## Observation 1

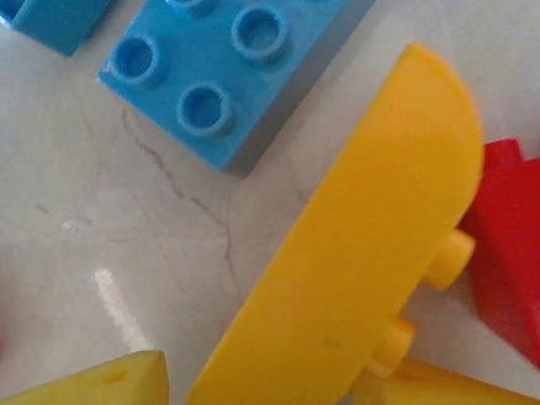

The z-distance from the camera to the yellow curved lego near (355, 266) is 68 mm.
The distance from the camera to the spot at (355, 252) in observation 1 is 68 mm.
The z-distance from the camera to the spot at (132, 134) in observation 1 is 109 mm.
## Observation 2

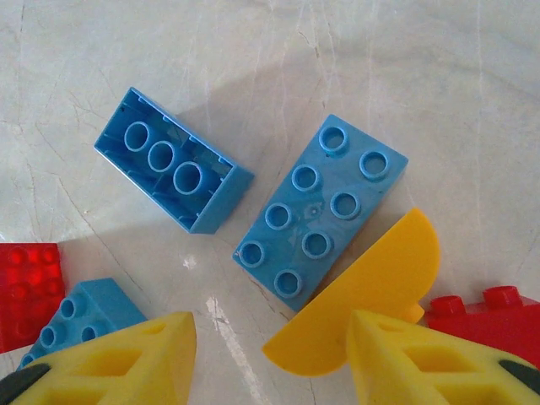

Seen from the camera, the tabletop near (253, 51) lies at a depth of 151 mm.
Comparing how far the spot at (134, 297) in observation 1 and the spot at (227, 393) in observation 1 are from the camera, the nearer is the spot at (227, 393) in observation 1.
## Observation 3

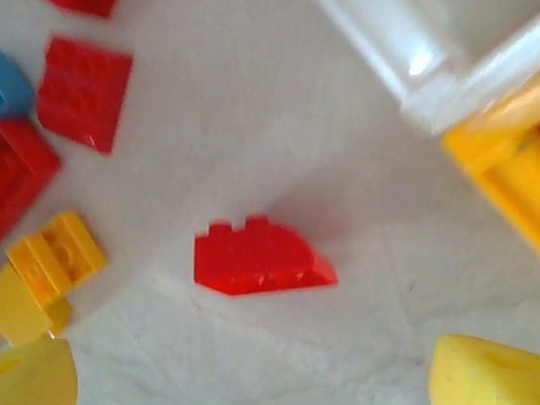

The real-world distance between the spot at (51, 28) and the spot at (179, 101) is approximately 75 mm.
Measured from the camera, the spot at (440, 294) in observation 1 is 97 mm away.
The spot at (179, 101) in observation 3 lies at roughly 223 mm from the camera.
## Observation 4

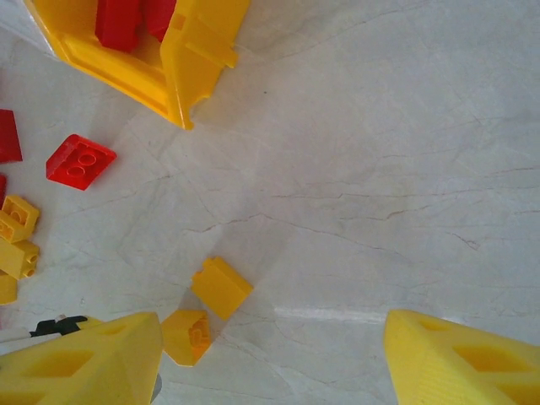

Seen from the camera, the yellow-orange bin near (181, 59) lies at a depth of 181 mm.
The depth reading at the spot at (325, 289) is 245 mm.
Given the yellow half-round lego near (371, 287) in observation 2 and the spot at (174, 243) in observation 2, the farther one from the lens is the spot at (174, 243) in observation 2.
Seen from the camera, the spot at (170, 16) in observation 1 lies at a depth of 86 mm.
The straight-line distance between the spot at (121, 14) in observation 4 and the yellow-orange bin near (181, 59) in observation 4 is 80 mm.
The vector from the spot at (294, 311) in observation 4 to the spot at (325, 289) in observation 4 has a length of 31 mm.
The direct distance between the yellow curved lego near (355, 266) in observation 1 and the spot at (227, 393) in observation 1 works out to 27 mm.
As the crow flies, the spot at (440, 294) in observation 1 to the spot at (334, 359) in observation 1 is 37 mm.
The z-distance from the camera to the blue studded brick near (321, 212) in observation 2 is 112 mm.
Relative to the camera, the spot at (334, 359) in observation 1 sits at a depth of 69 mm.
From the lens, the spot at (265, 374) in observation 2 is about 132 mm away.
